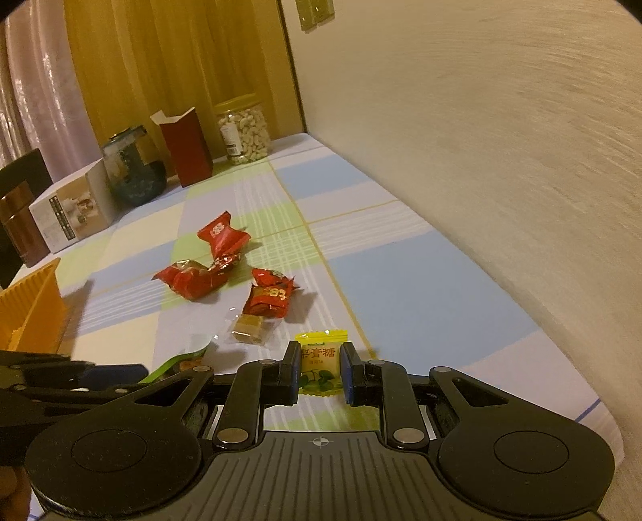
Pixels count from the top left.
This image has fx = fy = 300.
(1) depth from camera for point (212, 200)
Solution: Roughly 46.3 centimetres.
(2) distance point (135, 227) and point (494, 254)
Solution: Roughly 53.8 centimetres.
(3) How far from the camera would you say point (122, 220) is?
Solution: Roughly 51.3 centimetres.
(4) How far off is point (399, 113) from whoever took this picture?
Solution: Roughly 28.2 centimetres.
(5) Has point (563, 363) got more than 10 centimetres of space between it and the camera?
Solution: Yes.
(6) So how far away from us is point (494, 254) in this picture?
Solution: Roughly 21.8 centimetres.
